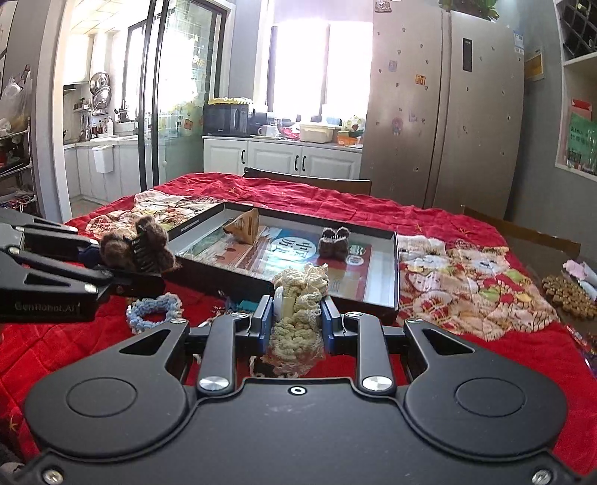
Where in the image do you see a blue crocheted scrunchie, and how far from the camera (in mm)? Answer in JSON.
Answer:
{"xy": [153, 310], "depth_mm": 269}

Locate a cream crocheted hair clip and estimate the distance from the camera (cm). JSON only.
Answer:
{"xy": [299, 299], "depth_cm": 13.3}

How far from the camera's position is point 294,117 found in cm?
232.8

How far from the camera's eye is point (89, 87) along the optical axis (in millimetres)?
2665

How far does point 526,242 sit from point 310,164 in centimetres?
157.7

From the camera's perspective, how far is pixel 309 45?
206.5 centimetres

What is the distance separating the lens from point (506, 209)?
1.315 m

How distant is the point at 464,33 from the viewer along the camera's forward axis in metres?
1.005

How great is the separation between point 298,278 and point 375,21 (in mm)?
1632

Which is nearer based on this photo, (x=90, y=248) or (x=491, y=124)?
(x=90, y=248)

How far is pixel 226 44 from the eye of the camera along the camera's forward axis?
2149 millimetres

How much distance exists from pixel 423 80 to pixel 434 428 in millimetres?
1593

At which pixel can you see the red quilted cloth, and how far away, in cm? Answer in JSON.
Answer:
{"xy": [500, 343], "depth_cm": 24.6}

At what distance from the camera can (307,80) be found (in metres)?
2.201

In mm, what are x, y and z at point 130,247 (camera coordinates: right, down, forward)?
(-114, 8, 166)

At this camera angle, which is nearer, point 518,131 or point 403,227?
point 403,227

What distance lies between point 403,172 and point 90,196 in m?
3.541

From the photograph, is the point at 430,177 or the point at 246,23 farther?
the point at 246,23

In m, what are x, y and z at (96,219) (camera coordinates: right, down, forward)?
(-0.428, -0.032, 0.480)

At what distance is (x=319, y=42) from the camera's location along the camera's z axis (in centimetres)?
202.2
